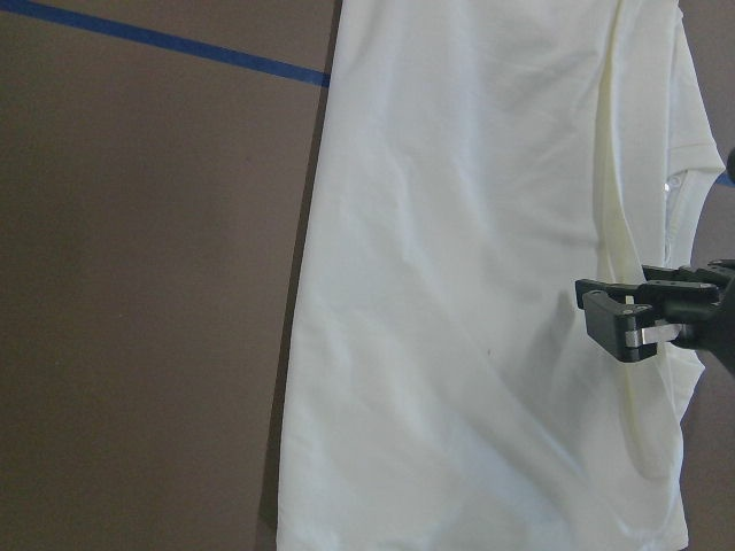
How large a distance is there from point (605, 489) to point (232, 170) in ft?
1.14

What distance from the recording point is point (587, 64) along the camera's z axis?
1.368 feet

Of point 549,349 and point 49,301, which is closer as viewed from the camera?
point 49,301

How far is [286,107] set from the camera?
365 mm

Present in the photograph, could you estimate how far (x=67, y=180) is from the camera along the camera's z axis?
33.2cm

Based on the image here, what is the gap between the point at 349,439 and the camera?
35.2cm

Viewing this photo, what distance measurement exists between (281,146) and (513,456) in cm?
26.8

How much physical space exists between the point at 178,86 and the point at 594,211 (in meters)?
0.31

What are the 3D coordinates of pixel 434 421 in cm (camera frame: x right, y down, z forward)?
(4.5, 9.7, 36.3)

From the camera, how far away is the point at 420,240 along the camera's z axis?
373 mm

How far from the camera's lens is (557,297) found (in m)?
0.39

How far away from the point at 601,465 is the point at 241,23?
40.2 centimetres

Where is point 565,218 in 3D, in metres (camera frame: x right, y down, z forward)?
(0.148, -0.045, 0.400)

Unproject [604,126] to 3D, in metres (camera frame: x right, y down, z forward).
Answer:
(0.183, -0.118, 0.414)

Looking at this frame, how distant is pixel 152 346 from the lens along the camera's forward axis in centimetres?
33.6

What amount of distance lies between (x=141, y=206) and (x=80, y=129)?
6.1 cm

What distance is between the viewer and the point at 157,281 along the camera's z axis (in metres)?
0.34

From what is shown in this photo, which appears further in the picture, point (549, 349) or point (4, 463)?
point (549, 349)

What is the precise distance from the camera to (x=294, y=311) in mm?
352

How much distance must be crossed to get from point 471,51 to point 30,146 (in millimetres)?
306
